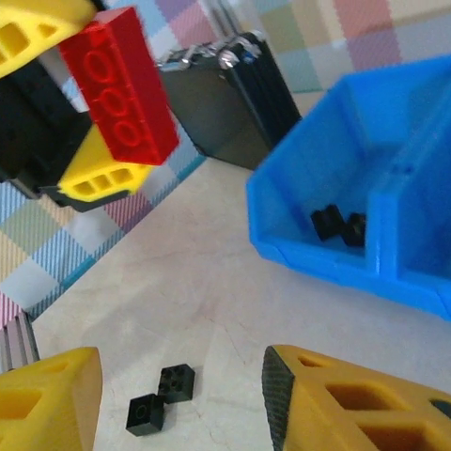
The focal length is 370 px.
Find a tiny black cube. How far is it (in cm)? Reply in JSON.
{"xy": [176, 385], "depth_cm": 38.6}
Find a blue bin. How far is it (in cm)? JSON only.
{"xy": [386, 149], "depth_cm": 47.1}
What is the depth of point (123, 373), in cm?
46.1
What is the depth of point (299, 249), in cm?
36.5
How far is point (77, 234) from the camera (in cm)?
77.6
